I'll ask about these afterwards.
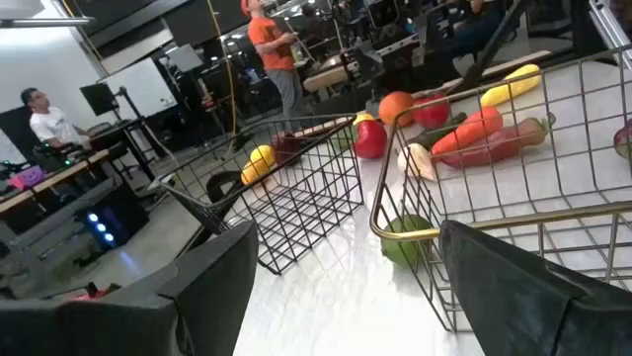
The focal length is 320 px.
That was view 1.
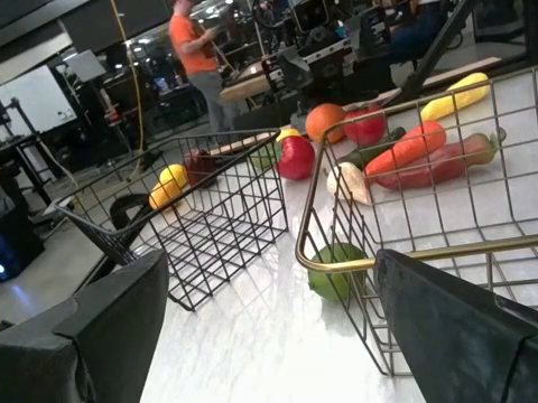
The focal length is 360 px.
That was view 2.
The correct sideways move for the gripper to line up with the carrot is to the right.
